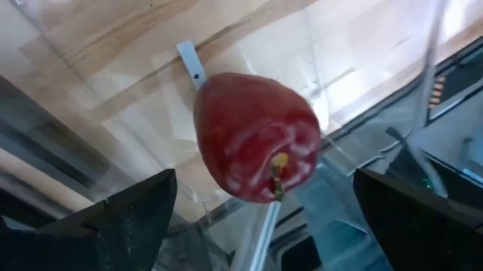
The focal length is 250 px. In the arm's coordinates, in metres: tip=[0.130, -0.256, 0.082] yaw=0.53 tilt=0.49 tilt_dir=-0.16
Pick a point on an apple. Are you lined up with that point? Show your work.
Apple: pixel (256, 137)
Going straight down, the gripper lands at: (263, 175)
Gap right in the picture ≈ -0.001 m
Gap up in the picture ≈ 0.019 m
Picture right, in the arm's axes = (cos(yaw), sin(yaw)) = (cos(0.53), sin(0.53)) = (0.863, 0.506)
Picture up, in the arm's axes = (-sin(yaw), cos(yaw)) = (-0.506, 0.863)
Move = gap right · picture right + gap up · picture up = -0.001 · (0.863, 0.506) + 0.019 · (-0.506, 0.863) = (-0.010, 0.016) m
Goal = tip + move = (0.130, -0.256) + (-0.010, 0.016) = (0.120, -0.240) m
Length of the move = √((-0.010)² + 0.016²) = 0.019 m
Lined up (within 0.02 m)? 0.019 < 0.02, so yes
